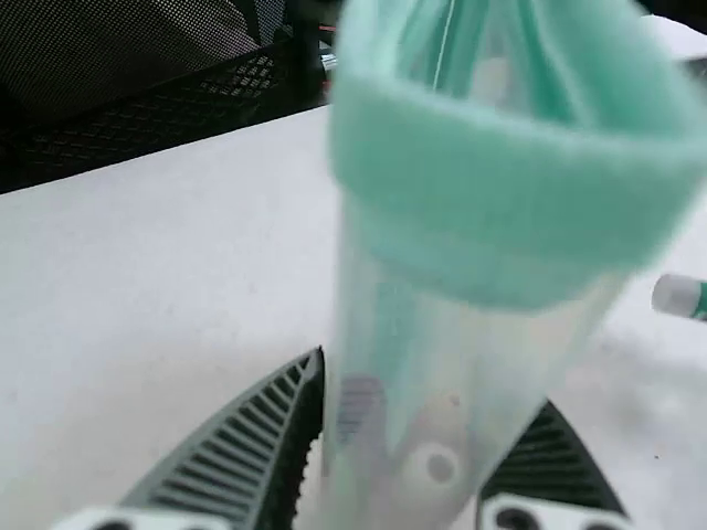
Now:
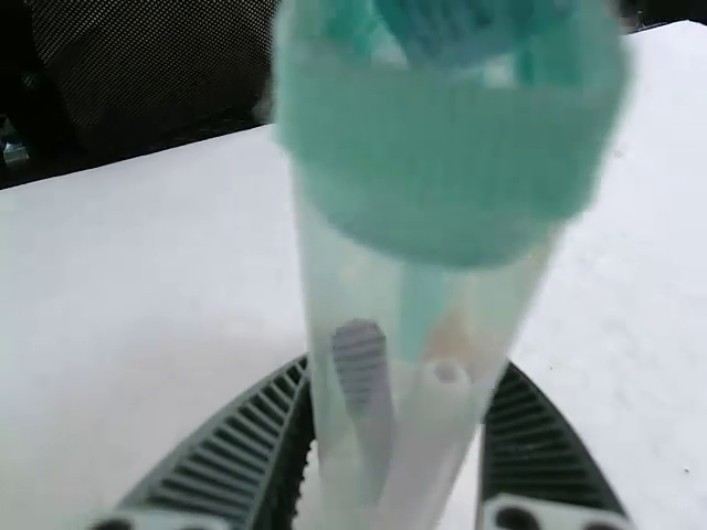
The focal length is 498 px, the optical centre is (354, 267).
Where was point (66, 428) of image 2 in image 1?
[44, 445]
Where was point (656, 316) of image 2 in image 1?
[631, 304]
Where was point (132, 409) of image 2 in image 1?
[110, 422]
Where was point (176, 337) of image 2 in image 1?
[153, 348]
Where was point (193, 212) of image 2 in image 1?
[168, 221]
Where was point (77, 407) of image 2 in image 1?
[55, 424]
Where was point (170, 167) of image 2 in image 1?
[144, 176]
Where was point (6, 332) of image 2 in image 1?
out of view
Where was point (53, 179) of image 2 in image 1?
[25, 193]
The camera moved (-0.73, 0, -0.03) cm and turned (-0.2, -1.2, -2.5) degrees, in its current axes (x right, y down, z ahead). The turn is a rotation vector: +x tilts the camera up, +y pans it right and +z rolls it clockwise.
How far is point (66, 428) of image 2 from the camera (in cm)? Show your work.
Match in image 1: (44, 445)
Lens distortion: small
Without the rotation = (44, 445) rotated by (0.2, 1.2, 2.5) degrees = (51, 428)
Shift in x = 51 - 66 = -15 px
Pixels from centre = 51 - 354 = -303 px
Depth = (focal length * move right - pixels from centre * move ahead) / shift = (498 * (-0.73) - (-303) * (-0.03)) / (-15) = (-363.54 - 9.09) / (-15) = -372.63 / (-15) = 24.8 cm
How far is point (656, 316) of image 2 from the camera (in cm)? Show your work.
Match in image 1: (631, 304)
Lens distortion: small
Without the rotation = (631, 304) rotated by (0.2, 1.2, 2.5) degrees = (643, 315)
Shift in x = 643 - 656 = -13 px
Pixels from centre = 643 - 354 = 289 px
Depth = (focal length * move right - pixels from centre * move ahead) / shift = (498 * (-0.73) - 289 * (-0.03)) / (-13) = (-363.54 - (-8.67)) / (-13) = -354.87 / (-13) = 27.3 cm
